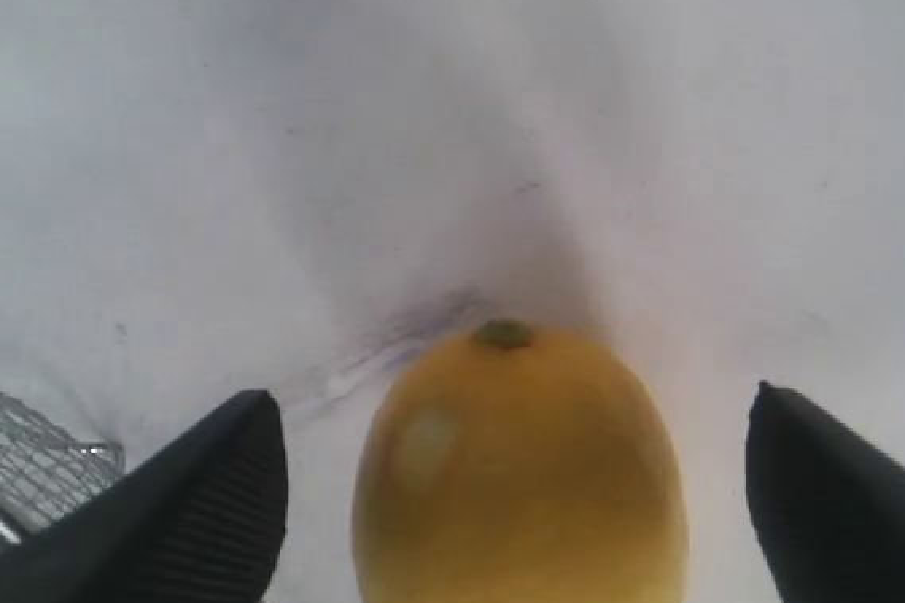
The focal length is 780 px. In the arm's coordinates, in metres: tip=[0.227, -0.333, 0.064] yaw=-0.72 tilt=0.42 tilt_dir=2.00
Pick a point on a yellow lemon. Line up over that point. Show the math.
Yellow lemon: at (519, 494)
Spot straight below the gripper: (517, 444)
Gap right in the image: about 0.006 m
Gap up in the image: about -0.002 m
Image right, in the arm's axes = (cos(yaw), sin(yaw)) = (cos(-0.72), sin(-0.72)) = (0.752, -0.659)
Image up, in the arm's axes = (-sin(yaw), cos(yaw)) = (0.659, 0.752)
Move = gap right * image right + gap up * image up = 0.006 * (0.752, -0.659) + (-0.002) * (0.659, 0.752) = (0.003, -0.005) m
Goal = tip + move = (0.227, -0.333) + (0.003, -0.005) = (0.230, -0.338) m
Length of the move = sqrt(0.003^2 + (-0.005)^2) = 0.006 m
Lined up before the move (within 0.02 m)? 0.006 < 0.02, so yes
